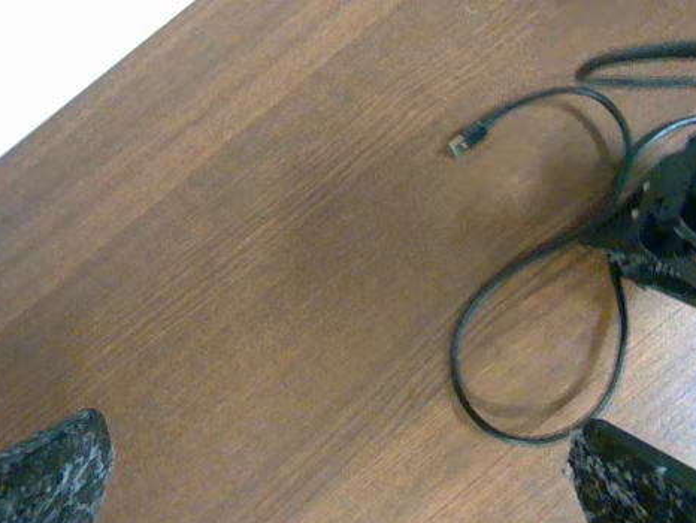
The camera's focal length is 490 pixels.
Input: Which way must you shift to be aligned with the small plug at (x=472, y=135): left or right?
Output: Right
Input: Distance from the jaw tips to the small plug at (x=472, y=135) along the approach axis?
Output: 13.2 inches
